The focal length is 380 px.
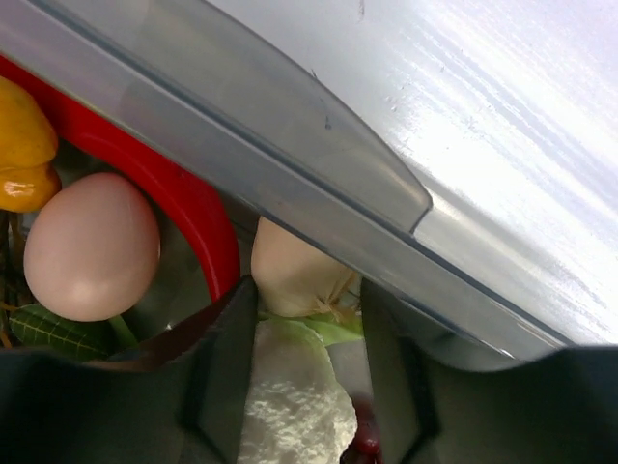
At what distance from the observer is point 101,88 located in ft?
0.448

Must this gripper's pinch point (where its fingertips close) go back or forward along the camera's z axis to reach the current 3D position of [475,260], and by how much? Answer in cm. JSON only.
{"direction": "forward", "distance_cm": 2.1}

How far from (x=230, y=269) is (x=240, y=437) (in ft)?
0.202

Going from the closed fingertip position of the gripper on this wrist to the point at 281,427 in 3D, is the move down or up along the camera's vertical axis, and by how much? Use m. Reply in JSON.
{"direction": "down", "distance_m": 0.043}

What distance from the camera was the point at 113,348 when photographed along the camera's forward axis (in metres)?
0.183

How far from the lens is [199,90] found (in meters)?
0.147

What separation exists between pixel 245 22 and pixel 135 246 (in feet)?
0.311

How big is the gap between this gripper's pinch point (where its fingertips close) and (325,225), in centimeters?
2.5

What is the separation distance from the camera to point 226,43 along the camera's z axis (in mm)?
142

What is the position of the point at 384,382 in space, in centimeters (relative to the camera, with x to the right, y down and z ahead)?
(2.0, 4.0, 10.2)

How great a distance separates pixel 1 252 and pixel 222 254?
4.17 inches

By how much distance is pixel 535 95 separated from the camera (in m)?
0.145

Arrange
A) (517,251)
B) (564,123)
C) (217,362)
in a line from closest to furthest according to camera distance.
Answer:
(217,362) < (564,123) < (517,251)

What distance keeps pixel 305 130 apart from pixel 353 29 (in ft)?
0.135

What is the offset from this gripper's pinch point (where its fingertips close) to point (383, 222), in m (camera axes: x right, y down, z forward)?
(0.032, -0.025, 0.013)

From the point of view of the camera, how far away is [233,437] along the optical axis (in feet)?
0.335

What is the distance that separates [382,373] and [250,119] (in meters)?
0.105

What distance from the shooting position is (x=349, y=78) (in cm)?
14.6

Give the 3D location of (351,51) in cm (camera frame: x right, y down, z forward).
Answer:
(1.5, -7.0, 14.3)

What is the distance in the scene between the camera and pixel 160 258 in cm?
17.7

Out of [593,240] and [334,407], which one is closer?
[334,407]

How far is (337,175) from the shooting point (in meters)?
0.156

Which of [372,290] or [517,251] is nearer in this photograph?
[372,290]

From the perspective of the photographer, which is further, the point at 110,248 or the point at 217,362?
the point at 110,248

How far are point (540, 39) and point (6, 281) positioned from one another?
0.796 feet

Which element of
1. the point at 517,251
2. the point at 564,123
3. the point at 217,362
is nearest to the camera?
the point at 217,362

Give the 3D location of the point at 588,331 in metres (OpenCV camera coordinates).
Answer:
(0.134, 0.046, 0.181)
